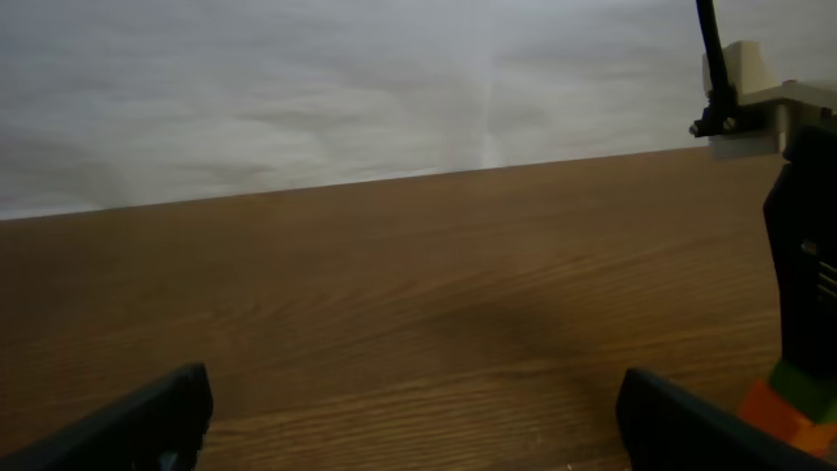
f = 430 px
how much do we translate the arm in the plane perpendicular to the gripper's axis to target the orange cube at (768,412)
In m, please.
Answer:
right 0.189m / down 0.113m
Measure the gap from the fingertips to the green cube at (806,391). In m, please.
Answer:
roughly 0.232m
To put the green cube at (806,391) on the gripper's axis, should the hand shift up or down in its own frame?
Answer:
down
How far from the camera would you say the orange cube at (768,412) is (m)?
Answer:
roughly 0.228m
